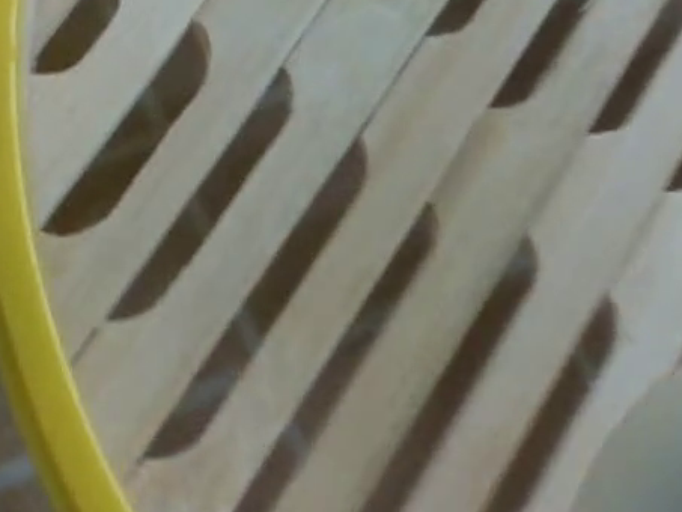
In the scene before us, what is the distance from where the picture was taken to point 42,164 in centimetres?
17.8

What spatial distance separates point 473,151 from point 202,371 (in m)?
0.05

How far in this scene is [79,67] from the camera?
0.18m

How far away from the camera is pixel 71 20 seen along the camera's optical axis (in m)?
0.19

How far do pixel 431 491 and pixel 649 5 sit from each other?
0.261 feet

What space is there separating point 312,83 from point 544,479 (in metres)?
0.06

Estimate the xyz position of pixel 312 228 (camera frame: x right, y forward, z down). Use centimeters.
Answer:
(-0.4, 18.8, -0.4)

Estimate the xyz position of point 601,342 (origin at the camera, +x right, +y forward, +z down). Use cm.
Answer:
(3.6, 19.0, 1.2)

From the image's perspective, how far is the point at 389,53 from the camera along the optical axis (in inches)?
7.64

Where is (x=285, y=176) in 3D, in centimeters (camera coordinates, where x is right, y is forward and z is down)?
(-0.8, 18.8, -1.1)

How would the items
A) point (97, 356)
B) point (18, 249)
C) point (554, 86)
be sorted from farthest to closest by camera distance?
point (554, 86) > point (97, 356) > point (18, 249)

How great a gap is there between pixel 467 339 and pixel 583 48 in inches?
1.83

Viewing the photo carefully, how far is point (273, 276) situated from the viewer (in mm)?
188

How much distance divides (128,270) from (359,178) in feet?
0.11

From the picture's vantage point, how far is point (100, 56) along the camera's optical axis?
0.602ft

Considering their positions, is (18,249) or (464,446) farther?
(464,446)

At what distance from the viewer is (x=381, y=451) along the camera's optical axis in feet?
0.60

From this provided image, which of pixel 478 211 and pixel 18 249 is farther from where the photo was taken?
pixel 478 211

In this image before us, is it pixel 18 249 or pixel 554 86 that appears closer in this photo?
pixel 18 249

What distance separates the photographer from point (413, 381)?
0.19 meters

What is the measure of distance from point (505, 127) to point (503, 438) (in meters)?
0.04

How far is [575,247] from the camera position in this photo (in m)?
0.19

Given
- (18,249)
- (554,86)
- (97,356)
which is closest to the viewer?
(18,249)
